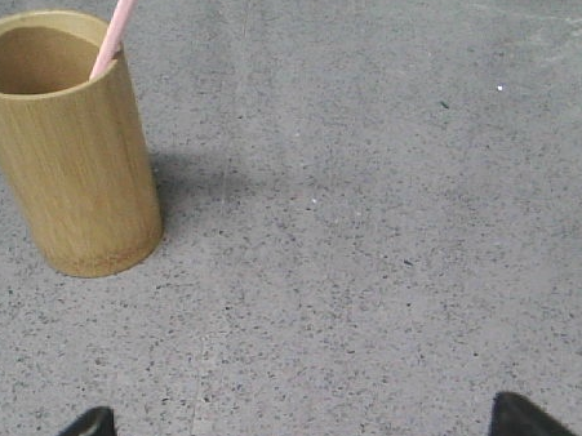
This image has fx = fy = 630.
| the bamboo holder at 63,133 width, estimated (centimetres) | 7.5 |
